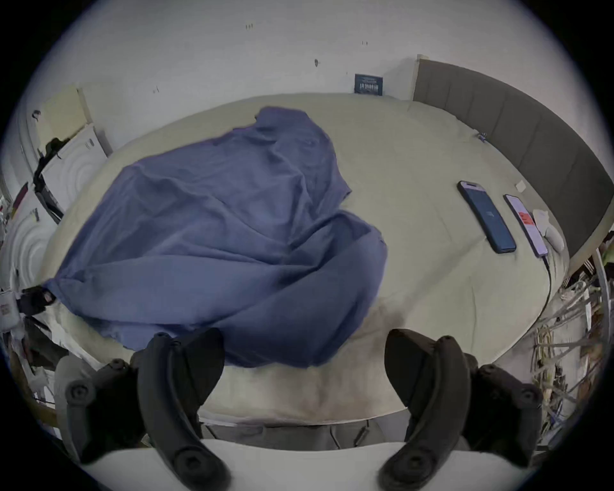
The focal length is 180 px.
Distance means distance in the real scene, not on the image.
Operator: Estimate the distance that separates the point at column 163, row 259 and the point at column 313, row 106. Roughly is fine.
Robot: 62 centimeters.
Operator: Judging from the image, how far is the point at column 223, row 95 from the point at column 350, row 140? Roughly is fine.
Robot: 97 centimeters.
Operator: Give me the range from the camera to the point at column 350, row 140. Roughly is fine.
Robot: 31 centimeters.
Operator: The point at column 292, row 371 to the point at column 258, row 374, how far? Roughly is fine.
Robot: 3 centimeters.
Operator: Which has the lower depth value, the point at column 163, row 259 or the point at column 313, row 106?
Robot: The point at column 163, row 259.
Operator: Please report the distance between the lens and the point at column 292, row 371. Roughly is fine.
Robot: 12 centimeters.
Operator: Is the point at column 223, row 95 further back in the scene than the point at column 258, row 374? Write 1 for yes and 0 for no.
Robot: 1
